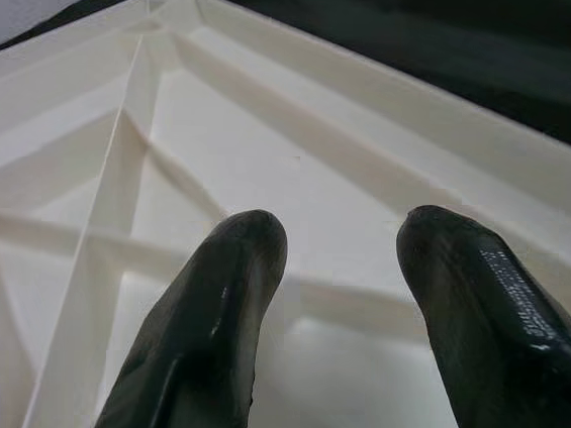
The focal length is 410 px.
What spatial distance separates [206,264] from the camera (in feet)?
0.232

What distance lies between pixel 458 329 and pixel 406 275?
0.029 m

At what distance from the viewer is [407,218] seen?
0.097 meters

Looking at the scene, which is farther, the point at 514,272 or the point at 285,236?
the point at 285,236

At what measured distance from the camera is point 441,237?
0.078 meters

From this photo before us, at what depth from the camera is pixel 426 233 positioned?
8.4 centimetres

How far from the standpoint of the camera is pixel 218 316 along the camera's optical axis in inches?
2.42

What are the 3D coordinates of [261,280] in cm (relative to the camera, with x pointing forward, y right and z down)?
(8.2, -0.5, 1.3)

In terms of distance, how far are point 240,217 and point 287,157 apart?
0.108m

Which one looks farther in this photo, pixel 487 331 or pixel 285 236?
pixel 285 236

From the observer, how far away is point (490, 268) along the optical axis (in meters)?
0.065

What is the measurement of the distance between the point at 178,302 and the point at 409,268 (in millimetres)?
54

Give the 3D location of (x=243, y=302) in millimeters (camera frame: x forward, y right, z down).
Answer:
(67, -7, 14)

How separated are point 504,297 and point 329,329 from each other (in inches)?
3.02

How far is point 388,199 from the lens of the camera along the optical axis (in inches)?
6.45

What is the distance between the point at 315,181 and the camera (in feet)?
0.596

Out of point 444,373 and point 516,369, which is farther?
point 444,373

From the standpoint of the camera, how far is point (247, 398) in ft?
0.235

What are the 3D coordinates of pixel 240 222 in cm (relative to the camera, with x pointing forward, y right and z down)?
(8.7, -0.9, 0.2)

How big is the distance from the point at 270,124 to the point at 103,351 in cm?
12.9
